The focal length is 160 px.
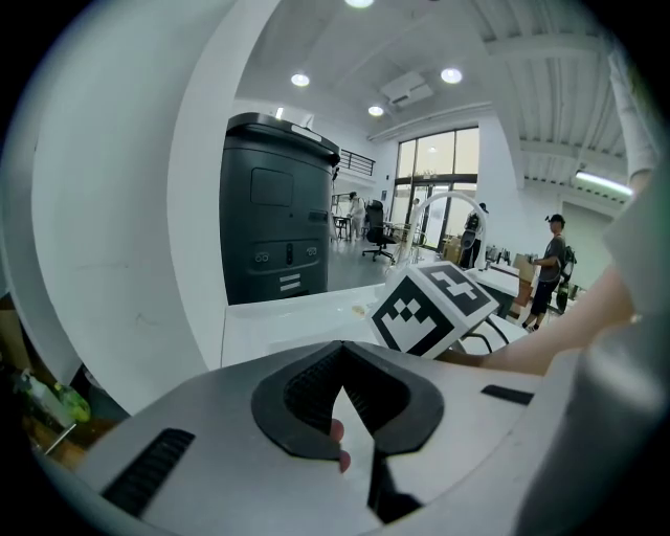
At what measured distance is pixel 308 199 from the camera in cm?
60.8

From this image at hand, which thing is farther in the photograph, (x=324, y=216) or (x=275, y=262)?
(x=324, y=216)

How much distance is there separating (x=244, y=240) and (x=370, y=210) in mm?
2707

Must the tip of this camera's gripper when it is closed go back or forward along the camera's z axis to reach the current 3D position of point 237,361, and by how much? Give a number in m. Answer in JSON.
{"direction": "forward", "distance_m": 0.095}

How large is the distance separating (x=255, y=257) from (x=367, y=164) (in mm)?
6328

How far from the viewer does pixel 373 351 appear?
0.296ft

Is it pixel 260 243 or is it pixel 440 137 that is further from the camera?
pixel 440 137

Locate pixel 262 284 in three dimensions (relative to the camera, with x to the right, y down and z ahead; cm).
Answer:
(-29.1, 6.8, 56.9)

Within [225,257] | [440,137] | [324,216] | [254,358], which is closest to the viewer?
[254,358]

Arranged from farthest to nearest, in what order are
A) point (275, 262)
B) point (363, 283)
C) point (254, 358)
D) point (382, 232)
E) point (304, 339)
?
1. point (382, 232)
2. point (363, 283)
3. point (275, 262)
4. point (304, 339)
5. point (254, 358)

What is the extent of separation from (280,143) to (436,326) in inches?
25.12

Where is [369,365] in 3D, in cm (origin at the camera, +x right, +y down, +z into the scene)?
(1.7, 5.4, 7.6)

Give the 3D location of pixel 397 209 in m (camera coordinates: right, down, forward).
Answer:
(2.243, -2.149, 5.591)

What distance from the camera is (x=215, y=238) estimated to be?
25.1 cm

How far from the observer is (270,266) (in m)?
0.573

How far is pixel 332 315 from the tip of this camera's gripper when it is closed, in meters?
0.280

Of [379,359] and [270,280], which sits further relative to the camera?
[270,280]

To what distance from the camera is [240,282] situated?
1.686ft

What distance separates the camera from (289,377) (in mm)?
62

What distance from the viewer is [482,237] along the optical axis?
1.052 ft

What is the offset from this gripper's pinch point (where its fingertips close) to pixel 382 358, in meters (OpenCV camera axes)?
(0.017, -0.002, -0.031)

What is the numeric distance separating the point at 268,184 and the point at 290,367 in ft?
1.853

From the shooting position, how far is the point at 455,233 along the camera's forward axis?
155.04 inches

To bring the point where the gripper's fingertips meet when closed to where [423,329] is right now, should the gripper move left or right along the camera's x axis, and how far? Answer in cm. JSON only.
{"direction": "right", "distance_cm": 5.1}

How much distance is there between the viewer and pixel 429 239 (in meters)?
4.612

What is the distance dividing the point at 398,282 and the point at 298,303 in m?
0.306

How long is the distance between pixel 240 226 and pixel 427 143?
6.435 metres
